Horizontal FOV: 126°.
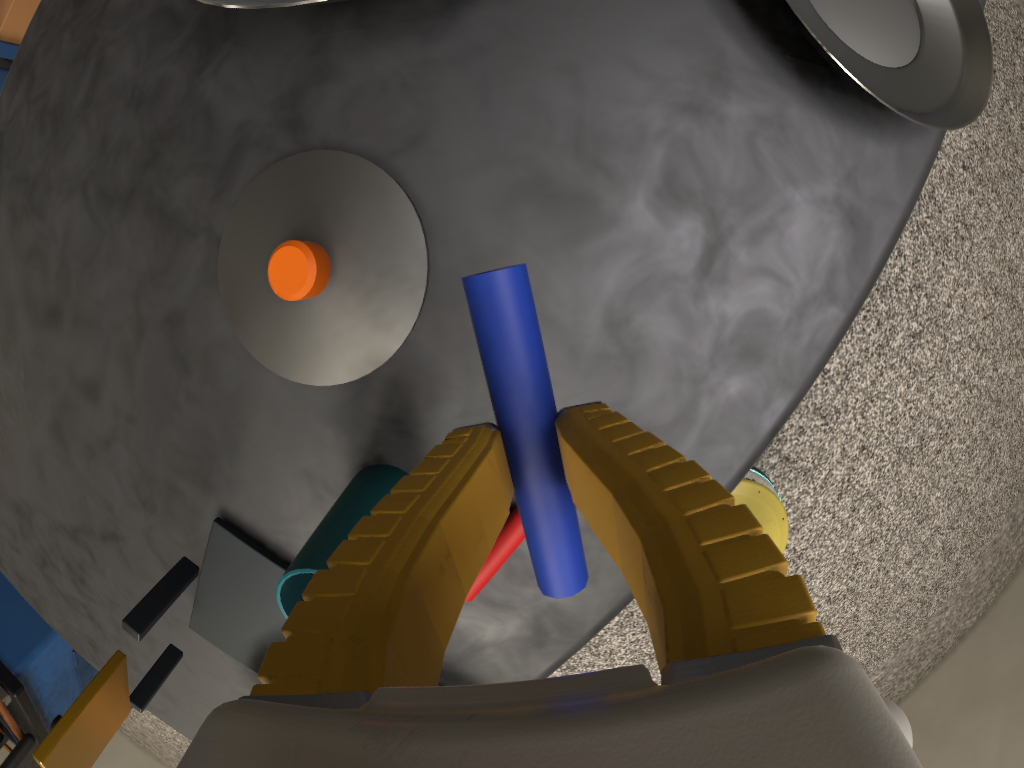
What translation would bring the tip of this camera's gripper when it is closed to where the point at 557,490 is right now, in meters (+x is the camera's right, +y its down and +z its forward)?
(0.008, 0.013, -0.002)

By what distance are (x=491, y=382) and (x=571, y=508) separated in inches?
2.26

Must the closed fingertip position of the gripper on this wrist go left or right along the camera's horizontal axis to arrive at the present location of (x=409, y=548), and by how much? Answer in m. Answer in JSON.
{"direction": "left", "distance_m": 0.031}

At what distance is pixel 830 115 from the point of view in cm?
26.9

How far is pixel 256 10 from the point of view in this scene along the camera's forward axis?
0.859ft

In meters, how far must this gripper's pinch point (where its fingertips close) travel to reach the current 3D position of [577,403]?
0.184

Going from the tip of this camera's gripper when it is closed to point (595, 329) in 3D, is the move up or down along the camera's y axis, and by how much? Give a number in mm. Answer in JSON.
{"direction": "up", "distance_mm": 64}

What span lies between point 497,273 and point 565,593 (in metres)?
0.127

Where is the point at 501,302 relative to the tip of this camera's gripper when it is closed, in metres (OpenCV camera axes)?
(-0.011, -0.051, -0.022)

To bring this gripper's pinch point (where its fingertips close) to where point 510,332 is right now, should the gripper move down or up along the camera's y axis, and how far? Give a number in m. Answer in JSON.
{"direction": "up", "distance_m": 0.041}

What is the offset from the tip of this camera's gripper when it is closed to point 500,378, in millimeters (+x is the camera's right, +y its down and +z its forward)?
(-12, -27, -14)

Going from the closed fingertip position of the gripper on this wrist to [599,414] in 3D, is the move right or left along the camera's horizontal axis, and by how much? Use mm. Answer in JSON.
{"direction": "right", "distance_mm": 20}

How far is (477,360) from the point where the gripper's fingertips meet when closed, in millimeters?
182

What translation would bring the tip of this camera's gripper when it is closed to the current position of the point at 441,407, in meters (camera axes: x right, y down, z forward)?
(-0.061, -0.007, 0.185)

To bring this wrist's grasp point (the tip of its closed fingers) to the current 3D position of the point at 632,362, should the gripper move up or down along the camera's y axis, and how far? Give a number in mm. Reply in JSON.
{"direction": "up", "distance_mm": 41}

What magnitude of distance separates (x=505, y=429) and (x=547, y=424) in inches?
0.57

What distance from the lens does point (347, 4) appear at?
10.37 inches

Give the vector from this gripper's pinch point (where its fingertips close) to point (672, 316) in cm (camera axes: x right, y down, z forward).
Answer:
(10.9, -7.4, 15.8)

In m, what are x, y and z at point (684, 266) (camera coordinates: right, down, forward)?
(0.124, -0.084, 0.313)

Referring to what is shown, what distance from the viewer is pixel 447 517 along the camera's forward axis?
11.3 centimetres
